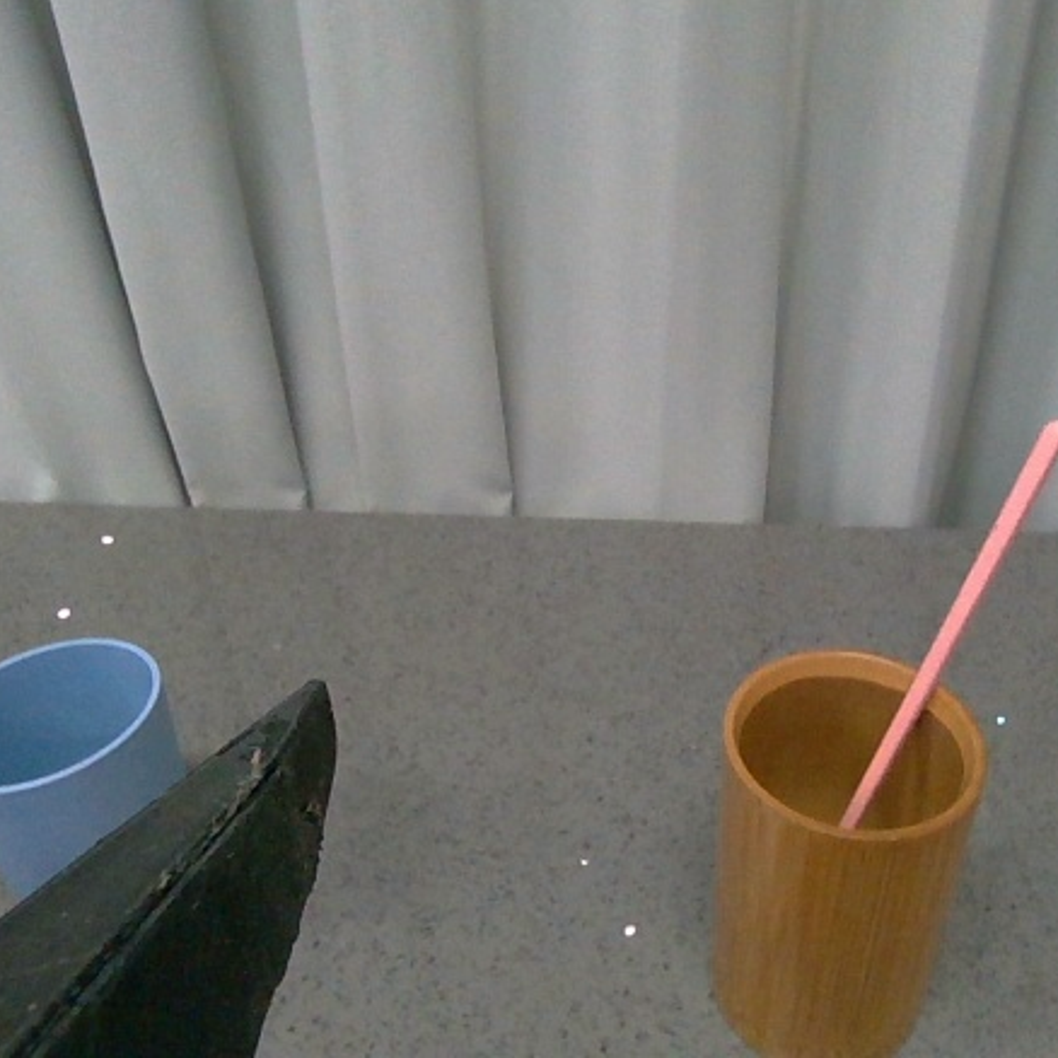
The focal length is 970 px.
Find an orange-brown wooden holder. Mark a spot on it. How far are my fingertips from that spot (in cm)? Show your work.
Where the fingertips would meet: at (707, 706), depth ≈ 10.0 cm
Orange-brown wooden holder: at (851, 882), depth ≈ 28.5 cm
Forward = object depth - fingertip depth = 28.5 - 10.0 = 18.5 cm
Right of the fingertips ≈ 5.7 cm
Down from the fingertips ≈ 9.4 cm
Straight-line distance = sqrt(forward^2 + right^2 + down^2) = sqrt(18.5^2 + 5.7^2 + 9.4^2) = 21.5 cm
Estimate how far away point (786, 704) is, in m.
0.336
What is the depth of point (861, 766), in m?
0.348
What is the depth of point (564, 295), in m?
0.590
